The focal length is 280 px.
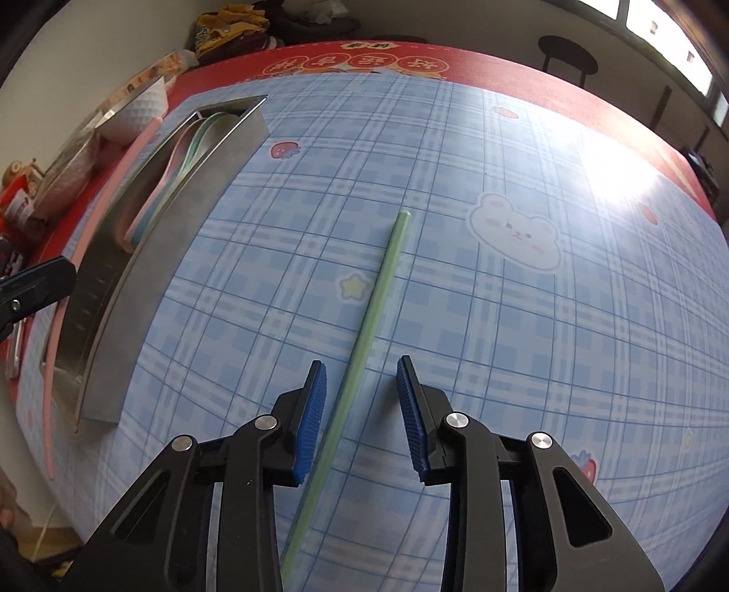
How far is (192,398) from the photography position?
13.0 cm

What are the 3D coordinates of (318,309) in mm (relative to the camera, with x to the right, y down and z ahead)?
(-21, 4, 144)

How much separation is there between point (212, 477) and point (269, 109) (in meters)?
0.326

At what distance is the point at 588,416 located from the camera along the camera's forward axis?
0.342 ft

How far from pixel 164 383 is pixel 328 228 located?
13.9 cm

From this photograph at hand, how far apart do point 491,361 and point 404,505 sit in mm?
80

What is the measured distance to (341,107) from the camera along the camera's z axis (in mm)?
229

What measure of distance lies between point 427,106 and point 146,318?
11.65 inches

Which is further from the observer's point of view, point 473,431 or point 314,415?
point 314,415

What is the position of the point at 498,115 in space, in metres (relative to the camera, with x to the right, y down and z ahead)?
(0.139, -0.186, 0.210)

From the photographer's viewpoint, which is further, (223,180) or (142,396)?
(223,180)

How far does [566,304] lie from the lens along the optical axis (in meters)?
0.131

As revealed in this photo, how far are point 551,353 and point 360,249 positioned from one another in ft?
0.394

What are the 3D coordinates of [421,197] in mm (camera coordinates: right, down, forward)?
(39, -67, 169)

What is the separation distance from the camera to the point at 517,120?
20.7 centimetres

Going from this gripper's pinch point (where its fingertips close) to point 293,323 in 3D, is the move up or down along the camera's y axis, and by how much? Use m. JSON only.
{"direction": "up", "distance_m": 0.026}

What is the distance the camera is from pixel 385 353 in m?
0.132

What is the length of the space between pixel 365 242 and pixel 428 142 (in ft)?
0.366

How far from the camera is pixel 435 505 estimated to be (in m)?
0.100

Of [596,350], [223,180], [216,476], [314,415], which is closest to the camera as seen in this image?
[216,476]

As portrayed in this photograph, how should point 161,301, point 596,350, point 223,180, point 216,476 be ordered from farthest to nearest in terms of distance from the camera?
point 223,180
point 161,301
point 596,350
point 216,476

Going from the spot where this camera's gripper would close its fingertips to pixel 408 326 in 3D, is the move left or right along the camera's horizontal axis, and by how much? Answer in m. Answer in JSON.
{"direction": "right", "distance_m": 0.023}

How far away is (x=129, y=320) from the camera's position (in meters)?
0.128

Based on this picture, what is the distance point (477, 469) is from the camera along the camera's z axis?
0.055 metres

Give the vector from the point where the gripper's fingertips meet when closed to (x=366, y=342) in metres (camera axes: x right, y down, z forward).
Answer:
(0.002, -0.018, 0.004)

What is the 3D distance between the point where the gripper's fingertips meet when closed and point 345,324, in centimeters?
2.9

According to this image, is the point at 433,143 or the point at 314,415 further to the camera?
the point at 433,143
